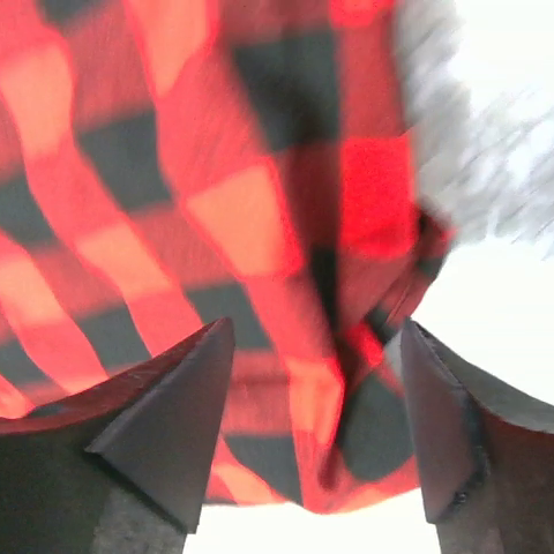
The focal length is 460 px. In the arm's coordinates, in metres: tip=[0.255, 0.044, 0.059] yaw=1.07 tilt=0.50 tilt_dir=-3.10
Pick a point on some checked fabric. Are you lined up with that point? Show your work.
Checked fabric: pixel (174, 166)
Going straight down, the gripper lands at: (338, 290)
Error right in the picture ≈ -0.062 m
Error up in the picture ≈ 0.045 m
Picture right, in the arm's axes = (cos(yaw), sin(yaw)) = (cos(1.07), sin(1.07)) = (0.480, 0.877)
Picture up, in the arm's axes = (-sin(yaw), cos(yaw)) = (-0.877, 0.480)
Move = error right × picture right + error up × picture up = -0.062 × (0.480, 0.877) + 0.045 × (-0.877, 0.480) = (-0.069, -0.033) m
Target = tip + move = (0.255, 0.044) + (-0.069, -0.033) = (0.186, 0.011) m
Length of the move = √((-0.069)² + (-0.033)²) = 0.076 m
Lined up (within 0.02 m)? 0.076 ≥ 0.02, so no
